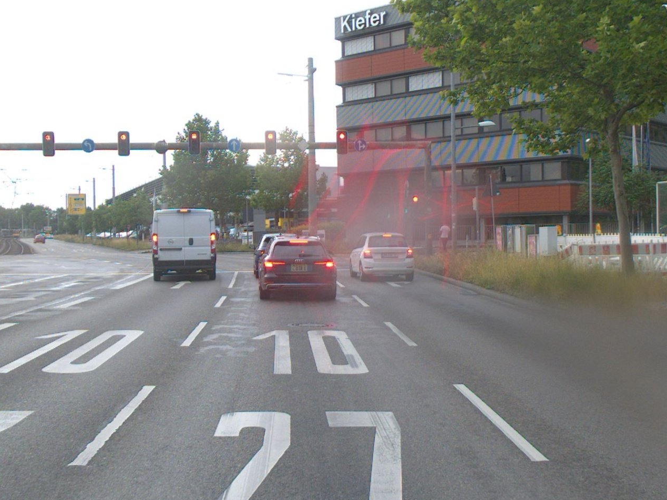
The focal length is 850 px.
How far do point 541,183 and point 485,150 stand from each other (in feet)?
18.1

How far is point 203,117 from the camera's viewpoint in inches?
2766

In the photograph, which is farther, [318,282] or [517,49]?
[318,282]

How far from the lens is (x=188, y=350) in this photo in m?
11.0

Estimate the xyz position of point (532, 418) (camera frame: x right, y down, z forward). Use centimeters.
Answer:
(167, 135, 712)

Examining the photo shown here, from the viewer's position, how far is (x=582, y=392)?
27.4ft

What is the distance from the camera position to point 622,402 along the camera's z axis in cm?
791

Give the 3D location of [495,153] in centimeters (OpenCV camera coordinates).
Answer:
(1281, -732, 6719)

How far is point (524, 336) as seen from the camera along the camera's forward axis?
12681 mm

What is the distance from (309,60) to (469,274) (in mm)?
31684

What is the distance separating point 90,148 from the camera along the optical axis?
124 ft

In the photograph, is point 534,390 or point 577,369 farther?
point 577,369

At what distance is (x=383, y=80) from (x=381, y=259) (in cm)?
5141

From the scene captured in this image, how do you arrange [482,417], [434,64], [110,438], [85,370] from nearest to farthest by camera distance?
[110,438] < [482,417] < [85,370] < [434,64]

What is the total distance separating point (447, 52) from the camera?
1726 cm

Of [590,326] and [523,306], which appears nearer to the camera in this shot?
[590,326]

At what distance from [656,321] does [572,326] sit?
1340 mm

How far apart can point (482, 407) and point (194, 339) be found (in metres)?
5.65

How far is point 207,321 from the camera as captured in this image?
47.0 feet

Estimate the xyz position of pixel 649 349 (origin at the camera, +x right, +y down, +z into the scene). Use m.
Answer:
(4.19, 1.25, 11.25)

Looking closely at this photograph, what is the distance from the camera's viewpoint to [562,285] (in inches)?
677

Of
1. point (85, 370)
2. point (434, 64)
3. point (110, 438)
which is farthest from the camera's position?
point (434, 64)

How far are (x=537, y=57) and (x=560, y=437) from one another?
9.31 m
